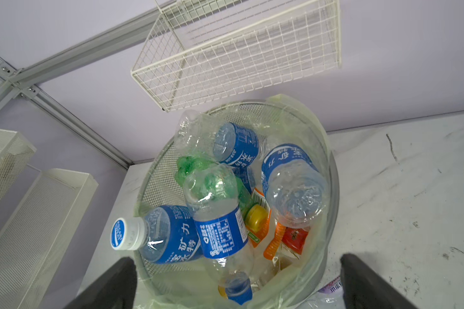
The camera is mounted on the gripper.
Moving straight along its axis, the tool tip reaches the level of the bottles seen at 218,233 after 4.1 inches.
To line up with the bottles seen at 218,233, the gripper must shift left.
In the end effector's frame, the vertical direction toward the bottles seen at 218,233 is down.
